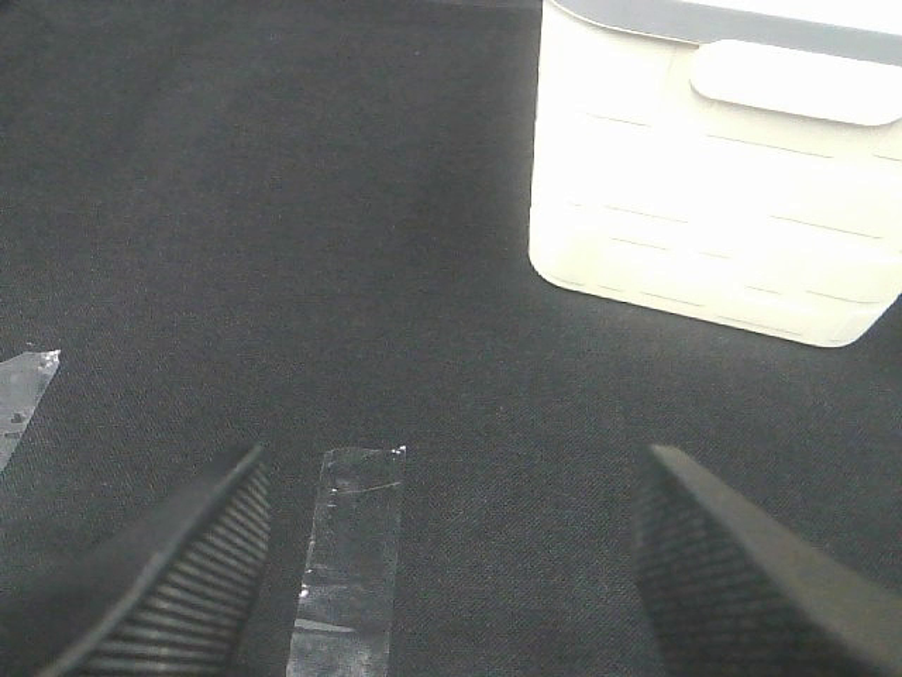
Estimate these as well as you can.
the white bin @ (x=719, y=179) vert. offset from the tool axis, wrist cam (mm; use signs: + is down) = -10
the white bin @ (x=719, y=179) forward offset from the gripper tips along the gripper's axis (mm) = 245
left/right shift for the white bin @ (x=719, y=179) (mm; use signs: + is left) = -137
